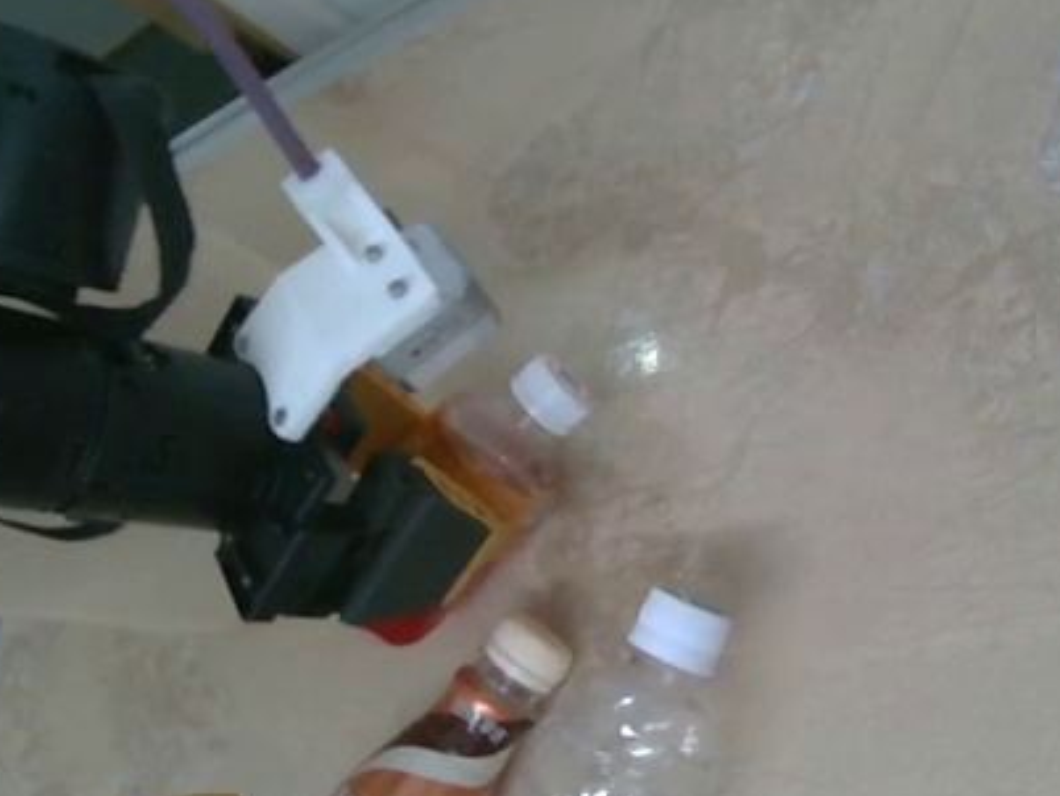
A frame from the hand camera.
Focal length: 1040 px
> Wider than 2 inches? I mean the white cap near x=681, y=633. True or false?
false
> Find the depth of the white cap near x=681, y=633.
Looks like 13.4 inches.
